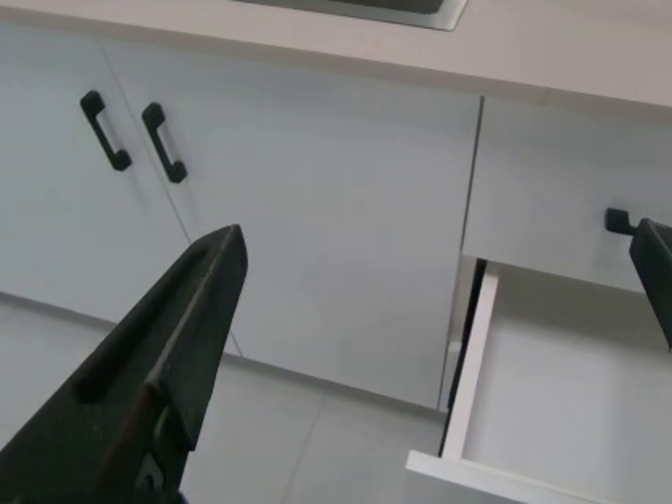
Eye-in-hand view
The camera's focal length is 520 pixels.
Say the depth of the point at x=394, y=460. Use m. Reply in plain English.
The distance from the camera to the point at x=394, y=460 comes out to 1.012m.

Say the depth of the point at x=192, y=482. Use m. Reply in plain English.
The distance from the camera to the point at x=192, y=482 comes out to 1.024m.

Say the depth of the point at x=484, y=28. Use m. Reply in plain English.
The distance from the camera to the point at x=484, y=28 comes out to 0.491m.

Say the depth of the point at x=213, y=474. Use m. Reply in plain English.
The distance from the camera to the point at x=213, y=474 comes out to 1.031m.

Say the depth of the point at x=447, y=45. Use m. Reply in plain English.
The distance from the camera to the point at x=447, y=45 comes out to 0.469m.

